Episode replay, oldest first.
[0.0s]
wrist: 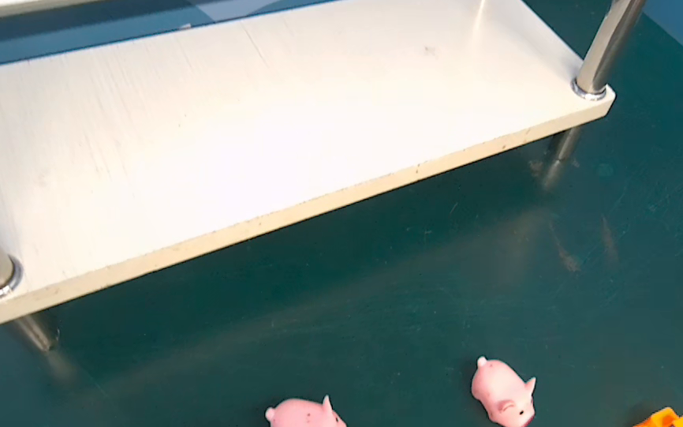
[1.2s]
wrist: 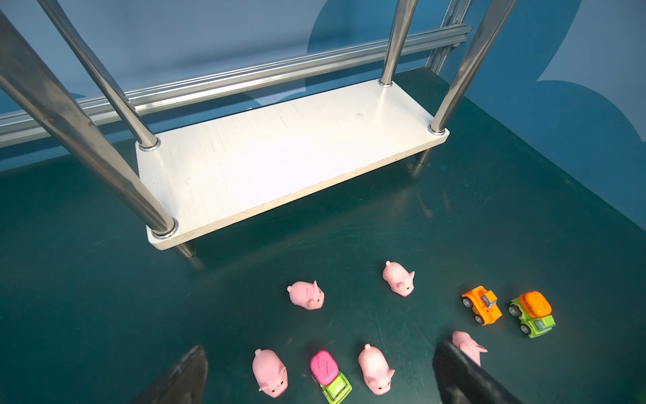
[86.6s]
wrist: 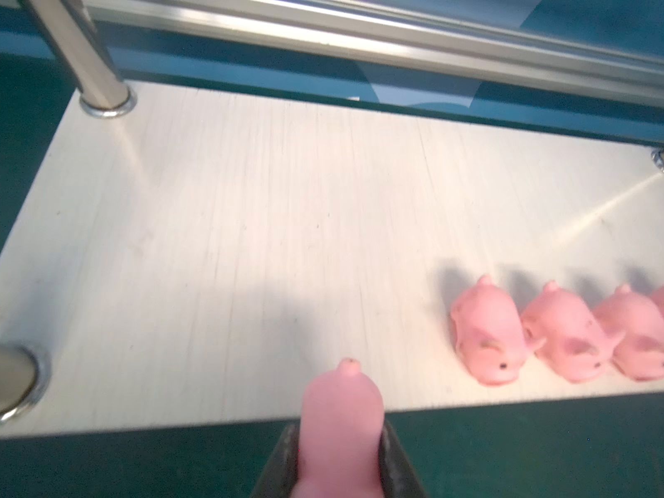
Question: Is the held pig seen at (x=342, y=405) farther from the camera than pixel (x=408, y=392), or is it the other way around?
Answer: pixel (x=408, y=392)

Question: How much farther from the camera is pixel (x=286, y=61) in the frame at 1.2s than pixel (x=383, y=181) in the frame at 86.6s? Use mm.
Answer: 265

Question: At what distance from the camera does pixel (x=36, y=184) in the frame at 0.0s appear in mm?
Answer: 356

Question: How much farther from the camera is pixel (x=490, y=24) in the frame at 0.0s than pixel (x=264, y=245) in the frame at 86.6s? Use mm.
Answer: 349

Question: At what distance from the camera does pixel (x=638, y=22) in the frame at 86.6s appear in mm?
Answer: 282

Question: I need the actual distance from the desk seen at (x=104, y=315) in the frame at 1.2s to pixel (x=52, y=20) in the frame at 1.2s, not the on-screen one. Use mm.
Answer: 296

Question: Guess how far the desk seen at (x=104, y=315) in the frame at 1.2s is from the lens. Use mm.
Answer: 287

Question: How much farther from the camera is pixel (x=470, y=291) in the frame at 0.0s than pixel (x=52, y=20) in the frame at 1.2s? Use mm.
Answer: 190

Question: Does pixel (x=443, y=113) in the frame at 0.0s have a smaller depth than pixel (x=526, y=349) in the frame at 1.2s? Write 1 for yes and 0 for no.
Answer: 0

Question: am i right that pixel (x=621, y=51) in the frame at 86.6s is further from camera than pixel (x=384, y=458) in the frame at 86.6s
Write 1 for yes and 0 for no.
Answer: 1

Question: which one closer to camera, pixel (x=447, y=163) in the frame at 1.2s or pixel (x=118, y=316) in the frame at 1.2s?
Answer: pixel (x=118, y=316) in the frame at 1.2s

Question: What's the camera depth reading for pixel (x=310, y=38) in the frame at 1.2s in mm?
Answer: 474

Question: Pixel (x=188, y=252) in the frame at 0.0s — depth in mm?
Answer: 343

